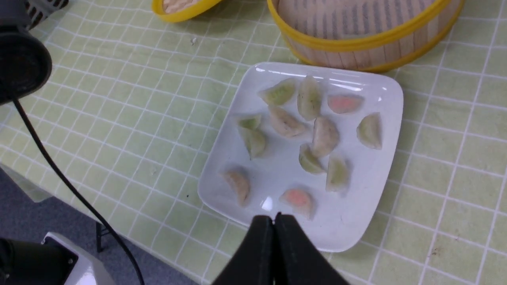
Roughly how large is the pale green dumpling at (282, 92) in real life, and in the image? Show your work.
Actual span ≈ 4.9 cm
Edge pixels: (264, 101), (295, 86)
Span in the image = √((295 − 264)² + (101 − 86)²) = 34 px
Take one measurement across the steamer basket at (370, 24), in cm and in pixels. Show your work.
Actual span ≈ 20.9 cm
Edge pixels: (283, 36), (444, 36)
Span in the image = 444 − 283 = 161 px
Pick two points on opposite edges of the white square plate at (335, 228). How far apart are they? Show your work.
Actual span ≈ 24.0 cm
Edge pixels: (224, 120), (387, 174)
Span in the image = √((387 − 224)² + (174 − 120)²) = 172 px
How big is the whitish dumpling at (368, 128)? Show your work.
Actual span ≈ 4.2 cm
Edge pixels: (368, 115), (369, 148)
Span in the image = √((369 − 368)² + (148 − 115)²) = 33 px
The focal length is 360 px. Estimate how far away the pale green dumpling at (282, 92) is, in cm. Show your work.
Distance from the camera = focal length × actual span / span in the image = 360 × 4.9 / 34 = 51.9 cm
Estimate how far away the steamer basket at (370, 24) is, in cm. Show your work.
Distance from the camera = focal length × actual span / span in the image = 360 × 20.9 / 161 = 46.7 cm
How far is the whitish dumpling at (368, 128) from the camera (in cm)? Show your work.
Distance from the camera = focal length × actual span / span in the image = 360 × 4.2 / 33 = 45.8 cm
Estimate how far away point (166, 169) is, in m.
0.559
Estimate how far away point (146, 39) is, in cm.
69.1
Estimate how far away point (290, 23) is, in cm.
53.0
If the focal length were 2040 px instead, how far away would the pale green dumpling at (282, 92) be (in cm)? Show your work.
Distance from the camera = focal length × actual span / span in the image = 2040 × 4.9 / 34 = 294.0 cm
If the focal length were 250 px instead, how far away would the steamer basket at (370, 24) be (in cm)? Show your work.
Distance from the camera = focal length × actual span / span in the image = 250 × 20.9 / 161 = 32.5 cm
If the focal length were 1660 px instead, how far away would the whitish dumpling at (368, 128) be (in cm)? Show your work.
Distance from the camera = focal length × actual span / span in the image = 1660 × 4.2 / 33 = 211.3 cm
